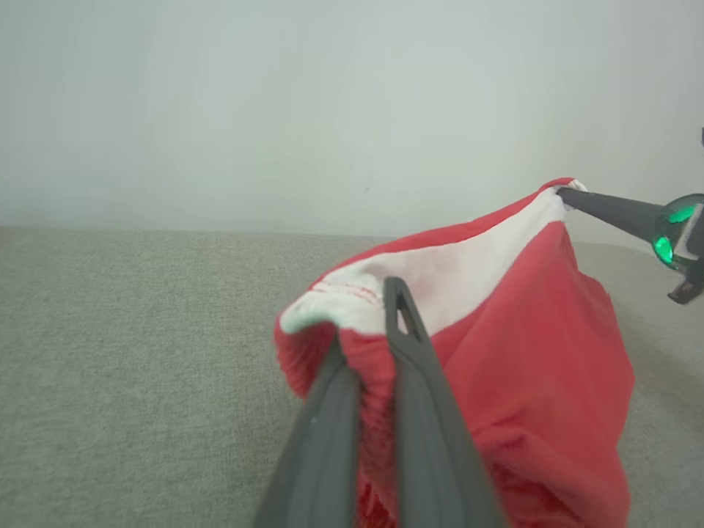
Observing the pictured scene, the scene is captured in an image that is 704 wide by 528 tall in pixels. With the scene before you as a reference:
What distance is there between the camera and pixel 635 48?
0.515 metres

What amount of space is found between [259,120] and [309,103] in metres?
0.062

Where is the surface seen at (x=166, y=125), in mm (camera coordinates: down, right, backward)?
(-154, -204, -404)

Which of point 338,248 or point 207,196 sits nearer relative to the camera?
point 338,248

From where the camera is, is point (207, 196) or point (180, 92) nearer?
point (180, 92)

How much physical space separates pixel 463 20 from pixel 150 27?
35.2cm

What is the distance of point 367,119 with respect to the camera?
46.2 cm

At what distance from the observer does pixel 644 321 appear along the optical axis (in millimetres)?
346

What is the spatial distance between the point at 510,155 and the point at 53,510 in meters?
0.615

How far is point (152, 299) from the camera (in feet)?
0.728

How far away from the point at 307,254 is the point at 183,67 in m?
0.249

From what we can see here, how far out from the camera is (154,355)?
0.185 metres

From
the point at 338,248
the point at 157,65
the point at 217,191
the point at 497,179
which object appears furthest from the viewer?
the point at 497,179

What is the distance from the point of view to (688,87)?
57.8 centimetres

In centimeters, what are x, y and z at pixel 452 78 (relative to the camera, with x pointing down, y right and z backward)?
(-24.5, 13.4, -46.4)

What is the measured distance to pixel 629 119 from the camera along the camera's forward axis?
0.576 m

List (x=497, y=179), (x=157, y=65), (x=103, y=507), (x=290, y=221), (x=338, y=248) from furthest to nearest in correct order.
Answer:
(x=497, y=179)
(x=290, y=221)
(x=157, y=65)
(x=338, y=248)
(x=103, y=507)

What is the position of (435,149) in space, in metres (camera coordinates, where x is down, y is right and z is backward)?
(-0.164, 0.122, -0.508)

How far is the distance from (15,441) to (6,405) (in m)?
0.020

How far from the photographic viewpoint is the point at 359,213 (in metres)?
0.525

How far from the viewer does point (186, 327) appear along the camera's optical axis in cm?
20.7

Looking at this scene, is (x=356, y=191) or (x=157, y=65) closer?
(x=157, y=65)

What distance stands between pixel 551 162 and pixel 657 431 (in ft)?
1.574
